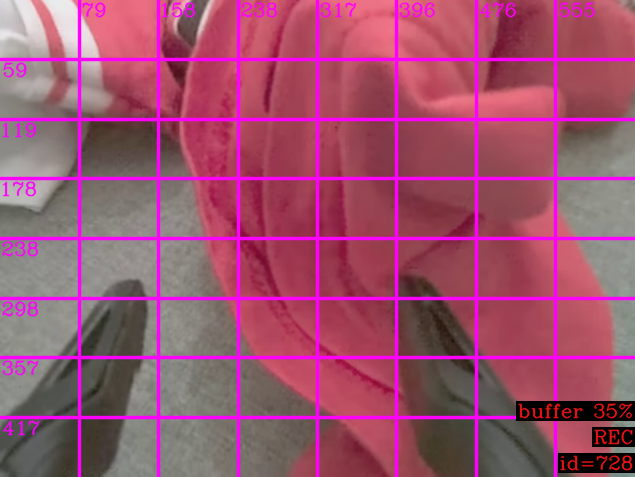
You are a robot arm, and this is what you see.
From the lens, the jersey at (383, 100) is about 9 cm away.
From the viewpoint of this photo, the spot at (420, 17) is 10 cm away.
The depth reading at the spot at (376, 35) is 9 cm.
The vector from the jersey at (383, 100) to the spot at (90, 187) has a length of 11 cm.
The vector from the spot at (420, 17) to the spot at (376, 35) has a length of 1 cm.
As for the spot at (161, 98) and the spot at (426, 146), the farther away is the spot at (161, 98).
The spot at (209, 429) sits 12 cm from the camera.
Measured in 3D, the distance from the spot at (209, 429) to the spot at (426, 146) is 7 cm.
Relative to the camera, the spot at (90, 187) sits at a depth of 17 cm.
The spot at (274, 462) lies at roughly 12 cm from the camera.
